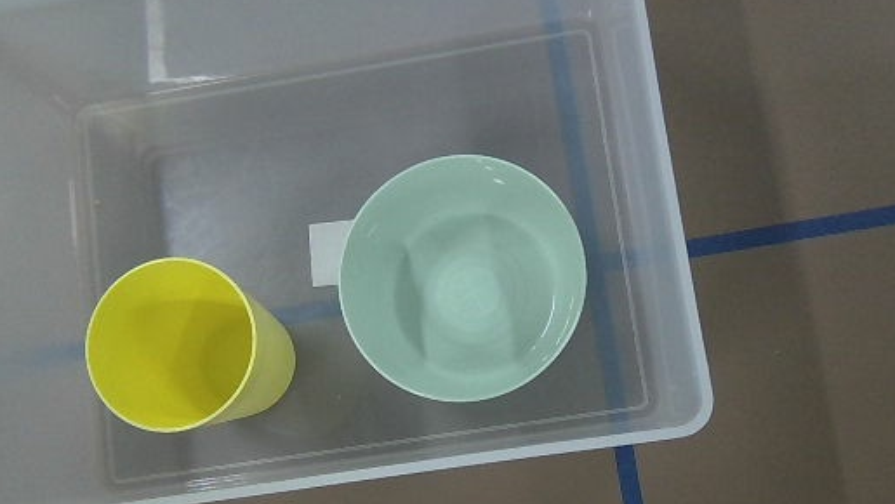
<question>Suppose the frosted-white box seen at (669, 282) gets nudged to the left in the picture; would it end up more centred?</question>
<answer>Yes</answer>
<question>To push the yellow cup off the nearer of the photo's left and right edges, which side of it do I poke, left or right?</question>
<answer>Right</answer>
